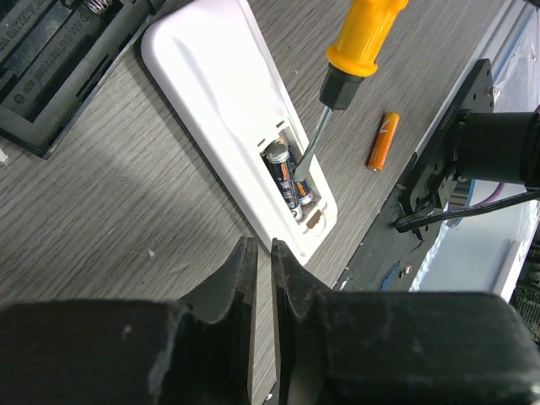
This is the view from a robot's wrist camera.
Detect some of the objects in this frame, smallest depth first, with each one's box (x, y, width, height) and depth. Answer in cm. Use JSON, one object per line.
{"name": "black plastic device", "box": [0, 0, 165, 159], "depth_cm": 9.6}
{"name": "yellow screwdriver", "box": [294, 0, 114, 181], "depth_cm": 10.3}
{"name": "black battery", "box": [265, 142, 38, 79], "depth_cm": 14.8}
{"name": "orange battery", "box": [367, 112, 33, 59], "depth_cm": 23.4}

